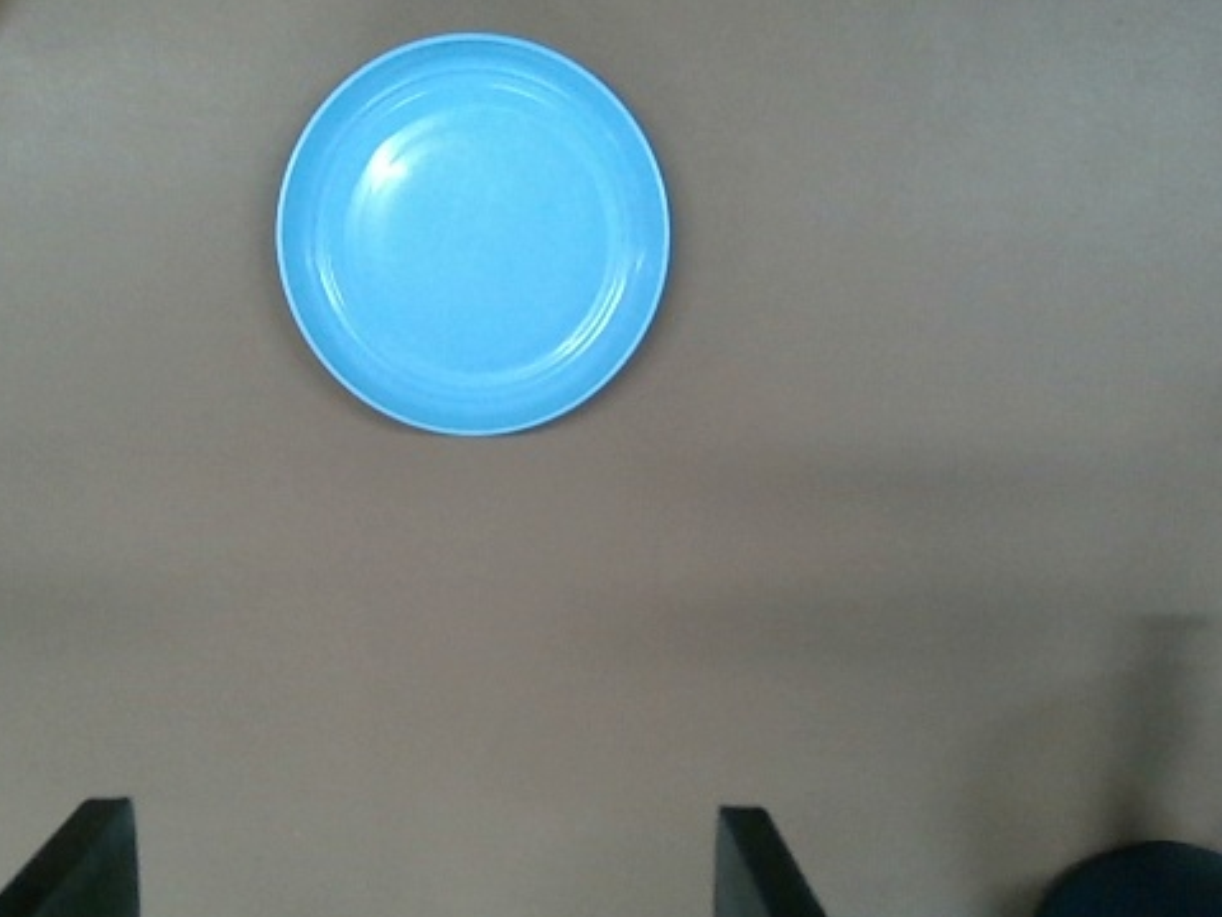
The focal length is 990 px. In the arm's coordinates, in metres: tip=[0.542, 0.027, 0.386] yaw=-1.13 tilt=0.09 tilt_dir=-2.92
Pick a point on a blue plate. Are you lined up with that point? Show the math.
Blue plate: pixel (474, 210)
Where the gripper would land: (486, 436)
Gap right in the picture ≈ -0.004 m
Gap up in the picture ≈ 0.120 m
Picture right, in the arm's axes = (cos(yaw), sin(yaw)) = (cos(-1.13), sin(-1.13)) = (0.427, -0.904)
Picture up, in the arm's axes = (-sin(yaw), cos(yaw)) = (0.904, 0.427)
Move = gap right · picture right + gap up · picture up = -0.004 · (0.427, -0.904) + 0.120 · (0.904, 0.427) = (0.107, 0.055) m
New position = tip + move = (0.542, 0.027) + (0.107, 0.055) = (0.649, 0.082) m
Length of the move = √(0.107² + 0.055²) = 0.120 m
Lined up (within 0.02 m)? 0.120 ≥ 0.02, so no
